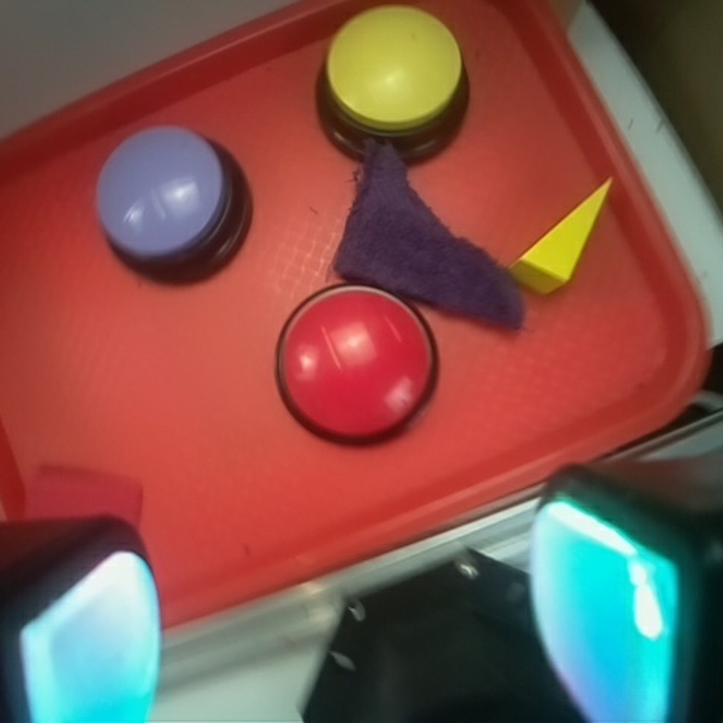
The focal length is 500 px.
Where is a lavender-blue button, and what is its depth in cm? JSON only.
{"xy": [164, 192], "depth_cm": 26.0}
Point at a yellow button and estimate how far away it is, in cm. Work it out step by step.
Position in the image: (392, 68)
Edge pixels: (327, 68), (461, 68)
Size in the image = 461 − 327 = 134 px
Physical size ≈ 7.1 cm
Depth = focal length × physical size / size in the image = 500 × 7.1 / 134 = 26.5 cm
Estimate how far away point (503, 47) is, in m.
0.291
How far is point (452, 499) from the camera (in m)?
0.259
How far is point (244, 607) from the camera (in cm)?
26.8
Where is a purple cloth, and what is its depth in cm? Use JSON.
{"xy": [414, 249], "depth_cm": 26.6}
